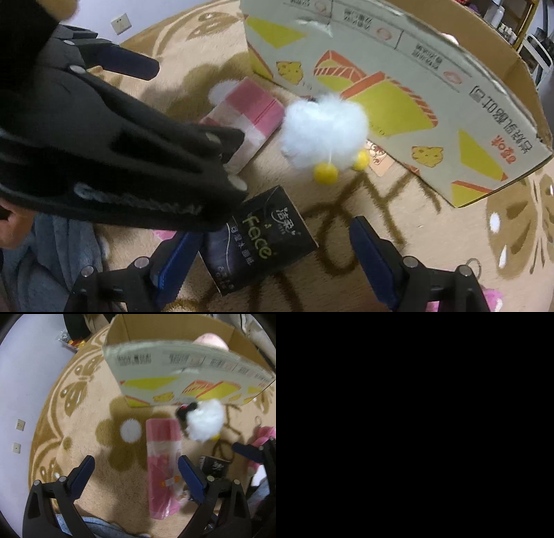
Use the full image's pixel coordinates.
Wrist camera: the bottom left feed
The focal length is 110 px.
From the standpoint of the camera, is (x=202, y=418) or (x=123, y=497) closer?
(x=202, y=418)

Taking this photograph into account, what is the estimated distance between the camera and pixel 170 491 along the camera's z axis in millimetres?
108

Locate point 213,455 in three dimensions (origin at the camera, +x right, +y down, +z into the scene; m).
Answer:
(0.118, 0.044, 0.127)

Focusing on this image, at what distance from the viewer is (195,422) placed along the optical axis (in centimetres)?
10.8

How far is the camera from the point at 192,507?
4.18 inches

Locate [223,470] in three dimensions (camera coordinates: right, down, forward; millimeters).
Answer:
(118, 60, 99)

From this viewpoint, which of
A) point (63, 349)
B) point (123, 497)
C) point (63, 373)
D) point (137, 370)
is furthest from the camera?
point (63, 349)

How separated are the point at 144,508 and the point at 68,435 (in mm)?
176

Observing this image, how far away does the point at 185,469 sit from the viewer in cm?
8.9

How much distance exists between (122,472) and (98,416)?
97 millimetres

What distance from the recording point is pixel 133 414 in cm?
16.3

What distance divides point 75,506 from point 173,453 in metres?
0.195

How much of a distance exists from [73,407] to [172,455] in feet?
0.689

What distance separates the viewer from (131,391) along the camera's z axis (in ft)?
0.391

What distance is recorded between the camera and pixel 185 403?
145 millimetres

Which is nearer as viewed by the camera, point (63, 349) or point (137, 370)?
point (137, 370)

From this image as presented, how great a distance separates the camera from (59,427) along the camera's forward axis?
19.3cm
